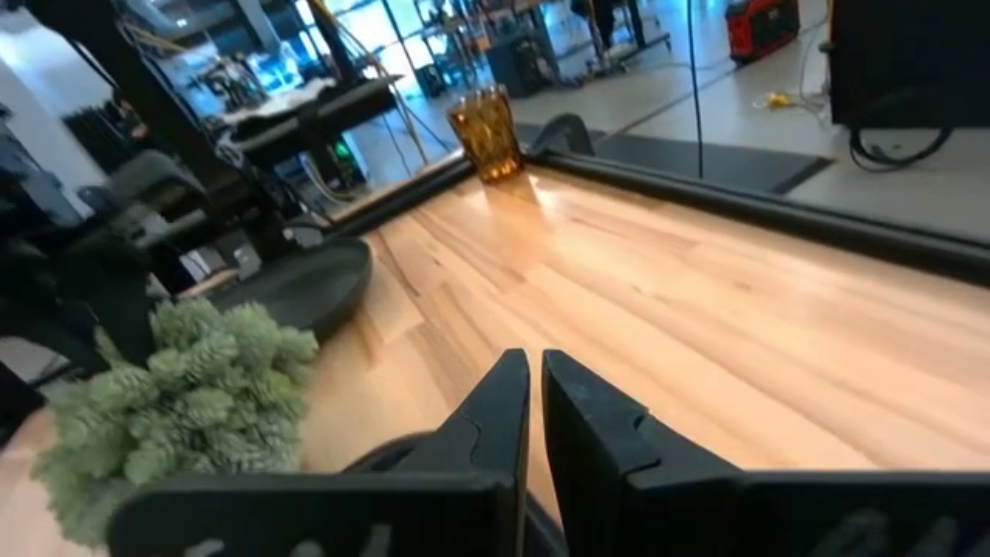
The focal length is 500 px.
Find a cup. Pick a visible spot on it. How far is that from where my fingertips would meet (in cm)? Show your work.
Where the fingertips would meet: at (539, 368), depth ≈ 10.9 cm
Cup: at (480, 116), depth ≈ 67.3 cm
Forward = object depth − fingertip depth = 67.3 − 10.9 = 56.4 cm
Right of the fingertips ≈ -2.4 cm
Down from the fingertips ≈ -24.1 cm
Straight-line distance = √(forward² + right² + down²) = √(56.4² + (-2.4)² + (-24.1)²) = 61.4 cm
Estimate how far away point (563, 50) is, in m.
5.05
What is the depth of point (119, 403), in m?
0.26
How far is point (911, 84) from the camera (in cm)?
205.1
